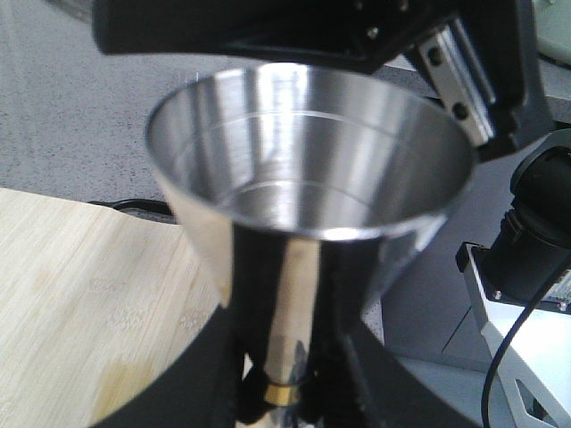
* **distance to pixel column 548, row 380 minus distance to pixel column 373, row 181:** 11.7 inches
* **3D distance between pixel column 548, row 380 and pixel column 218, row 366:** 17.3 inches
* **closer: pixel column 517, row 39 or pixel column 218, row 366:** Pixel column 218, row 366
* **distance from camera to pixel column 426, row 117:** 3.7 inches
